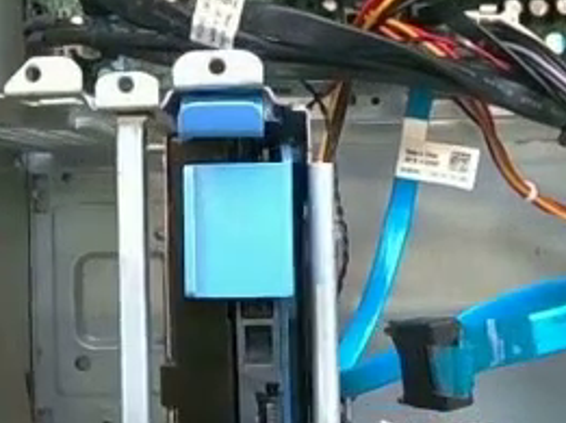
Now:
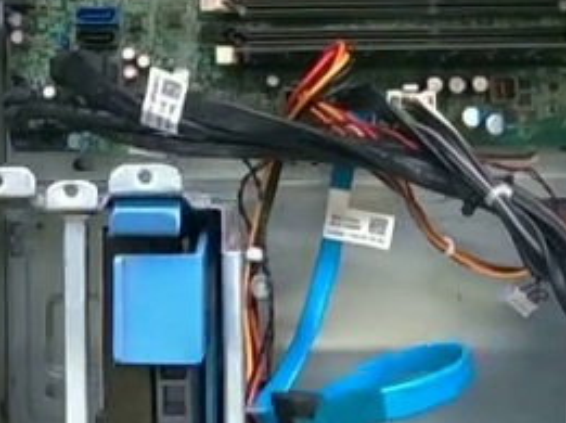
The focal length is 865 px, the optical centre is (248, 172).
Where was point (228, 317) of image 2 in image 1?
[318, 243]
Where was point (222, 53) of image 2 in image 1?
out of view
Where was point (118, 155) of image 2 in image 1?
hidden
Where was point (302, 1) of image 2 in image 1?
out of view
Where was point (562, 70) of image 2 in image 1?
out of view
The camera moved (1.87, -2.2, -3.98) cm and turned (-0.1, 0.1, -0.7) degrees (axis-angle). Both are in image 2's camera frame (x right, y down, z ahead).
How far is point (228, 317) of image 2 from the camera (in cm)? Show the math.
Match in image 1: (318, 243)
Lens distortion: small
Corrected for the turn = (318, 243) rotated by (0.1, -0.1, 0.7) degrees = (316, 242)
Parallax in x = 316 - 228 = 88 px
Pixels from centre = 316 - 248 = 68 px
Depth = (focal length * move right - pixels from centre * move ahead) / parallax = (865 * 1.87 - 68 * (-3.98)) / 88 = (1617.55 - (-270.64)) / 88 = 1888.19 / 88 = 21.5 cm
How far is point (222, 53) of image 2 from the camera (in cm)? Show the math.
Match in image 1: out of view, so can't triangulate
Estimated depth: about 32.6 cm
